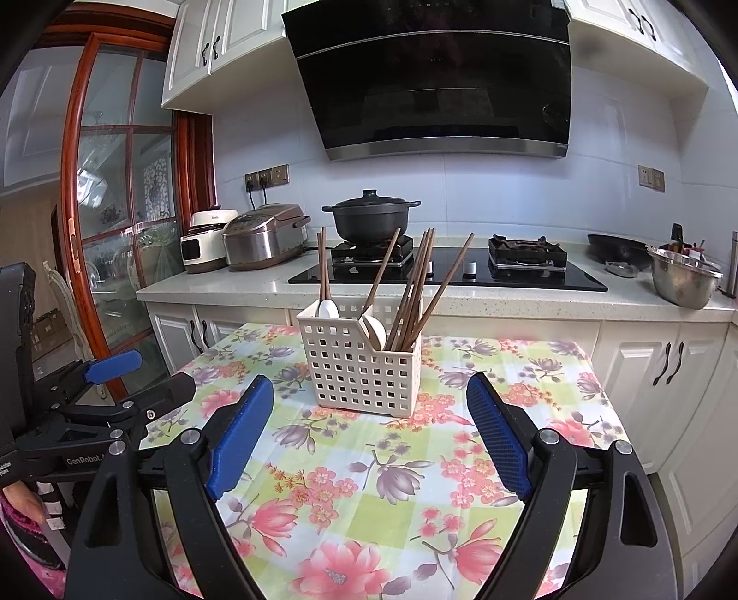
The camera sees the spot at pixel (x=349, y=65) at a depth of 0.676 metres.
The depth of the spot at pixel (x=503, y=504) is 0.215 metres.
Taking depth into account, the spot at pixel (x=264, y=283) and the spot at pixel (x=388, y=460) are 0.595 metres apart.
